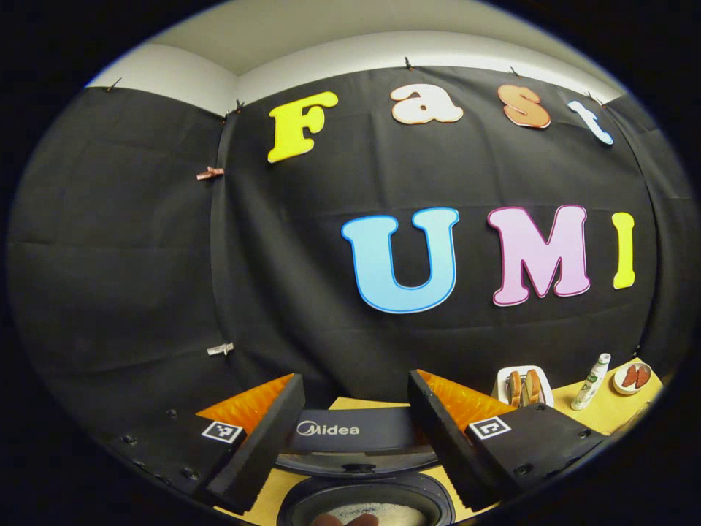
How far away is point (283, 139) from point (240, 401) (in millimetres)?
900

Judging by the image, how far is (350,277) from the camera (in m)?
0.69

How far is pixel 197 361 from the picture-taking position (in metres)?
0.61

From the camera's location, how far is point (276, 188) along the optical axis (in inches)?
29.38

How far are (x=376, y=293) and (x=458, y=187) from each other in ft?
1.41

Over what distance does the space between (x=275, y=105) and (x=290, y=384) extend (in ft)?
3.60

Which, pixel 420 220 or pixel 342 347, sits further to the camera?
pixel 342 347

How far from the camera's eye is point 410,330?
2.114 feet

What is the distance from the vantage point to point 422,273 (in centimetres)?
63.8

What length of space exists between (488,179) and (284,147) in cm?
69.7

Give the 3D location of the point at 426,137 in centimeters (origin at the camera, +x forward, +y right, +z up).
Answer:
(61.5, 23.8, 45.2)

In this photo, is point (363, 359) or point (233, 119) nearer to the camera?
point (363, 359)

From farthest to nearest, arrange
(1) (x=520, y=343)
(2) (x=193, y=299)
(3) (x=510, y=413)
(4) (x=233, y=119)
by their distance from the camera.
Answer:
(4) (x=233, y=119) → (2) (x=193, y=299) → (1) (x=520, y=343) → (3) (x=510, y=413)

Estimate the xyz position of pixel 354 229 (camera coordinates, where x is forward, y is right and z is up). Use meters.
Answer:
(0.683, 0.012, 0.114)

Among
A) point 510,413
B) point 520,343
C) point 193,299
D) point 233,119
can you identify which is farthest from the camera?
point 233,119

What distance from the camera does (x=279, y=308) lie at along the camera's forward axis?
2.435 feet

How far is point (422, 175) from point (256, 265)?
632 mm

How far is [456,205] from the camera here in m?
0.60

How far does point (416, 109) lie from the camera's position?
615mm

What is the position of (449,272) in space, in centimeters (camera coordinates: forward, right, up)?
(61.3, 27.7, -3.0)

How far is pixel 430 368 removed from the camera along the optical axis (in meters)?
0.62

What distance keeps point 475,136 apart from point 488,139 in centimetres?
4.2

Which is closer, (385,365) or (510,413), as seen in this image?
(510,413)
